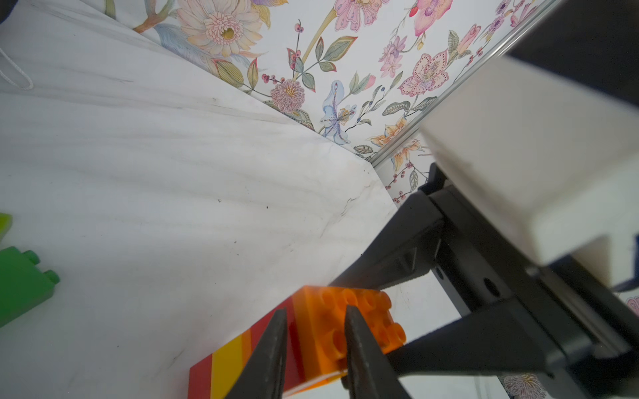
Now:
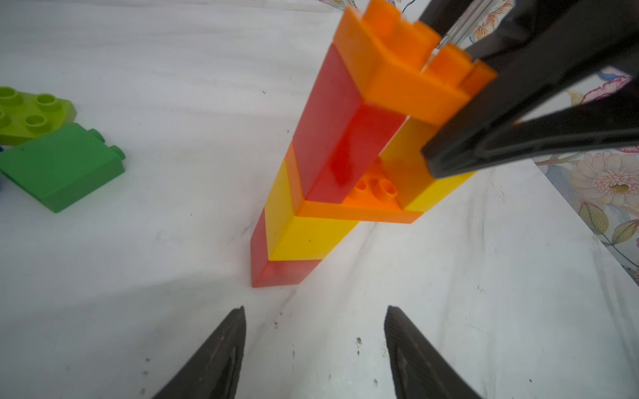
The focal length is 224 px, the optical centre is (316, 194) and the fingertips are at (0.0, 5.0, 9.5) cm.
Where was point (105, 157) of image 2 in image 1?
[38, 288]
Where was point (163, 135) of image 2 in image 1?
[107, 249]
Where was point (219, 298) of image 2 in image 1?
out of view
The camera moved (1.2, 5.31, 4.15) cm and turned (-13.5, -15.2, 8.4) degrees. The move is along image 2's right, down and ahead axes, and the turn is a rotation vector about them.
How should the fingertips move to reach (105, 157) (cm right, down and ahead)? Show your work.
In image 1: (38, 288)
Lens distortion: small, but non-square pixels can throw off triangulation
Depth ≈ 12.9 cm
Right of the camera = (x − centre x) × depth / focal length = (105 − 316) × 12.9 / 224 = -12.2 cm
Down from the camera = (y − centre y) × depth / focal length = (157 − 194) × 12.9 / 224 = -2.1 cm
From the fingertips = (right, down, depth) − fingertips = (-12.2, -2.1, 12.9) − (0.0, 5.0, 9.5) = (-12.2, -7.1, 3.4) cm
Between the fingers? no
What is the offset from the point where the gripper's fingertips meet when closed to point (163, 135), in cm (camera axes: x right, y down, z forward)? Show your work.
In image 1: (107, 249)
Lens distortion: small, but non-square pixels can throw off triangulation
Depth ≈ 16.7 cm
Right of the camera ≈ -11.4 cm
Down from the camera ≈ -4.1 cm
From the fingertips = (right, down, depth) − fingertips = (-11.4, -4.1, 16.7) − (0.0, 5.0, 9.5) = (-11.4, -9.1, 7.2) cm
Between the fingers? no
